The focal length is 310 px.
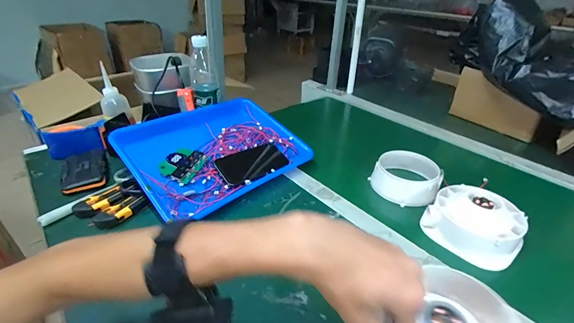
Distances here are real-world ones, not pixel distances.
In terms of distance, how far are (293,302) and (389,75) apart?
0.938m

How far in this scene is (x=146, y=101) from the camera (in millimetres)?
749

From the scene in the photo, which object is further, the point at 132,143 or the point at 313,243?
the point at 132,143

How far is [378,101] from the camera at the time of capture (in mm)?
1109

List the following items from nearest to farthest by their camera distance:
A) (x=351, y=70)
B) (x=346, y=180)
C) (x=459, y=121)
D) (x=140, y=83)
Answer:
(x=140, y=83)
(x=459, y=121)
(x=351, y=70)
(x=346, y=180)

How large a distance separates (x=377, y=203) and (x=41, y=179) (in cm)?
96.4

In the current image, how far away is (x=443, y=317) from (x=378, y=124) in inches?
33.33

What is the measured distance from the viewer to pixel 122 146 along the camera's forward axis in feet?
1.945

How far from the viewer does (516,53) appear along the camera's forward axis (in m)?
0.679

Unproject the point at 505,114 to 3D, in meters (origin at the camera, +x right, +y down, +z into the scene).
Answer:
(0.561, -0.122, 0.794)

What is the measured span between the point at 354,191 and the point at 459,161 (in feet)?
1.169

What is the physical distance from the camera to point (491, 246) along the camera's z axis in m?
0.451

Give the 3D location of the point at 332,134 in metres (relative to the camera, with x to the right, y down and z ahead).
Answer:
(0.163, -0.098, 1.098)

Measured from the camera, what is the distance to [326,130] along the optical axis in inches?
42.92

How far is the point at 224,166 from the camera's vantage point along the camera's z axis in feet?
2.085

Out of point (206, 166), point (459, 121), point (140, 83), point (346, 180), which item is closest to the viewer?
point (206, 166)

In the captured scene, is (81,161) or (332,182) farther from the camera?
(332,182)

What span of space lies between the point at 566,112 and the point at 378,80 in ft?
1.837

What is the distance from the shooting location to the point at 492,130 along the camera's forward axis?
824mm

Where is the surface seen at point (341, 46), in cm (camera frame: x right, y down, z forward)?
(17.5, -36.9, 99.0)

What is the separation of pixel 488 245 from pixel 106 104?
788 mm

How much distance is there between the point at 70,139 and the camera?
2.138ft
